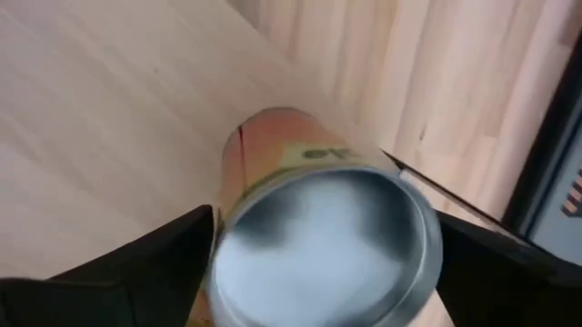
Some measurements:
As seen in the photo, which lies farther from the camera: point (490, 177) or point (505, 29)? -> point (490, 177)
Quick one: depth of the orange-labelled can at (318, 228)? [meters] Digits only. Don't guess: give "N/A" if it isn't shown. -> 0.092
